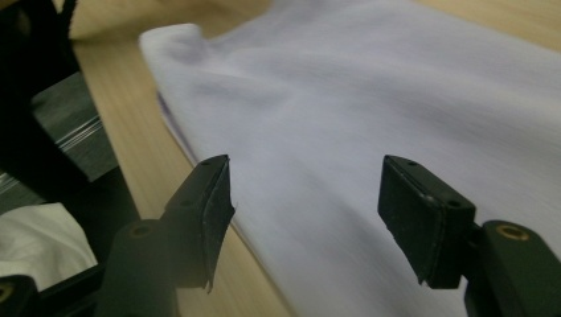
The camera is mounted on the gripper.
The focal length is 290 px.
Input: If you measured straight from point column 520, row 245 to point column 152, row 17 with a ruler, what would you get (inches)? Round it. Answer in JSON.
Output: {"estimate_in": 14}
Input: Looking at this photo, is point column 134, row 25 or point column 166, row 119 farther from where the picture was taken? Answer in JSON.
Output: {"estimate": "point column 134, row 25"}
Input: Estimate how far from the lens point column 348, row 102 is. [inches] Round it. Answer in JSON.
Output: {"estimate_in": 8}
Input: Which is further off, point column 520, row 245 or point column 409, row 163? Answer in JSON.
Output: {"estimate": "point column 409, row 163"}
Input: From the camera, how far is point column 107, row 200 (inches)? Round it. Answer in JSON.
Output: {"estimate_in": 11}
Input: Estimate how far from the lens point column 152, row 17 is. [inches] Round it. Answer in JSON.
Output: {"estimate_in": 12}
